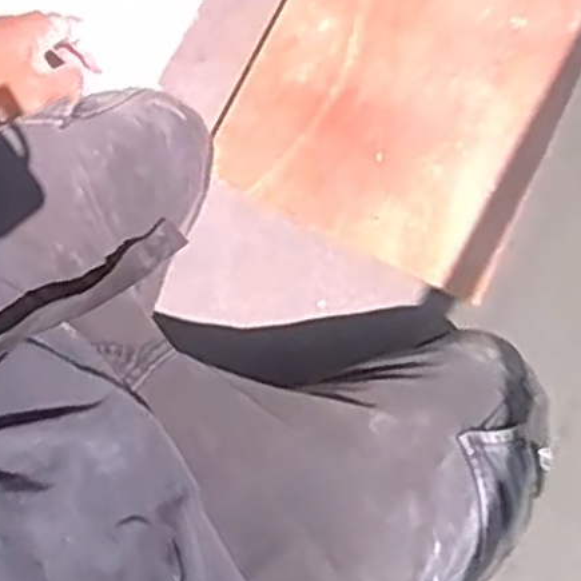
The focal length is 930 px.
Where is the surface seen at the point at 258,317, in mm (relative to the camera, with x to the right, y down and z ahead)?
(-29, 23, 823)

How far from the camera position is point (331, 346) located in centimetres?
80.8

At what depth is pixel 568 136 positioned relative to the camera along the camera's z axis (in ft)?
2.752

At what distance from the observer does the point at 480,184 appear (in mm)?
825

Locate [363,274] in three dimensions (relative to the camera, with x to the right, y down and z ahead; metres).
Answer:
(0.063, -0.015, 0.816)

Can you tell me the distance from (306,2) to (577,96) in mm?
257

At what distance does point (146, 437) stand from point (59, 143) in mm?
228

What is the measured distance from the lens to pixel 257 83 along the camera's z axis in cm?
83.4

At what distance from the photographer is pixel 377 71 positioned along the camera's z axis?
0.836 meters

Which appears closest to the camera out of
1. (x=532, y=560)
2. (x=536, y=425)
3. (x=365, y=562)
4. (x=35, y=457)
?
(x=35, y=457)

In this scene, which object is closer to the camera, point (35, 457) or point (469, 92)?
point (35, 457)

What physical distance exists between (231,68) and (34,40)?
11.40 inches

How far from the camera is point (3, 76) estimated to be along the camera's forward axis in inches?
21.50

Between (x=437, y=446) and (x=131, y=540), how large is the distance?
20.5 centimetres

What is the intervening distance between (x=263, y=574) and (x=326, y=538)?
0.142 feet

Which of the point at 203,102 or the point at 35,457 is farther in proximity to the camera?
the point at 203,102

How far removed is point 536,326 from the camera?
2.667 feet

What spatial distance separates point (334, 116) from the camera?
0.832m

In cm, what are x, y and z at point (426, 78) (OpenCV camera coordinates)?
(12.3, -19.2, 83.8)

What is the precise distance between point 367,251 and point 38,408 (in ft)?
1.242

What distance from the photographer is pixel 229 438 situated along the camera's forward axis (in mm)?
577

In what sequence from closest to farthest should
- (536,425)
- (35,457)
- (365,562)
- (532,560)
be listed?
1. (35,457)
2. (365,562)
3. (536,425)
4. (532,560)
